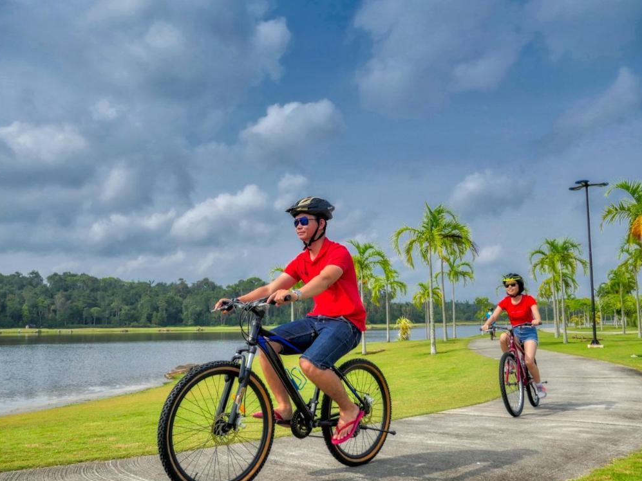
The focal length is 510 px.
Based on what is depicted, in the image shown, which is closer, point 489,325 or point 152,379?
point 489,325

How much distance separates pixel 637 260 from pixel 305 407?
31169mm

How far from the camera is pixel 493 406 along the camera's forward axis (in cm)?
948

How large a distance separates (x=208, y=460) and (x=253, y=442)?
51 cm

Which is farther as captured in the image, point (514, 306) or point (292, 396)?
point (514, 306)

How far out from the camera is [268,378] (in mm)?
4421

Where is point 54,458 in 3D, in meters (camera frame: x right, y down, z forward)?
(-2.90, 2.39, 5.48)

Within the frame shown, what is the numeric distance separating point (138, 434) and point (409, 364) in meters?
20.6

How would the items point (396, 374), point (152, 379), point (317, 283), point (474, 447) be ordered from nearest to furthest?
point (317, 283) < point (474, 447) < point (396, 374) < point (152, 379)

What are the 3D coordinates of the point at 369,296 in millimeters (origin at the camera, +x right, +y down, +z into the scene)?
(5092, 5896, 52164)

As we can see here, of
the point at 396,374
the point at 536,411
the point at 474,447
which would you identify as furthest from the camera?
the point at 396,374

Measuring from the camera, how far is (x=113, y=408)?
18.0 metres

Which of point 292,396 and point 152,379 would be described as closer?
point 292,396

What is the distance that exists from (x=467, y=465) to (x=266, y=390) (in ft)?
7.02

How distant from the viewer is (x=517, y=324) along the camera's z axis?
912cm

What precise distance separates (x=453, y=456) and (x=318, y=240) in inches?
105

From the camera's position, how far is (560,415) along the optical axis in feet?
26.6

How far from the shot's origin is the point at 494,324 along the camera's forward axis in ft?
30.2

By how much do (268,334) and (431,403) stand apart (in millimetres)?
7293

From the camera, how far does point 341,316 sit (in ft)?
15.3

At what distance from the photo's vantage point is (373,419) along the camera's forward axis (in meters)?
5.26

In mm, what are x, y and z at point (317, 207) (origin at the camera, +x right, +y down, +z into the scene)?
(-34, -305, 4762)

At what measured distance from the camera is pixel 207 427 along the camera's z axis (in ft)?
13.4
